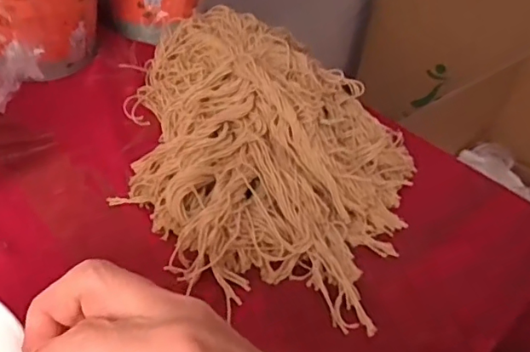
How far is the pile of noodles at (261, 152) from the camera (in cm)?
53.2
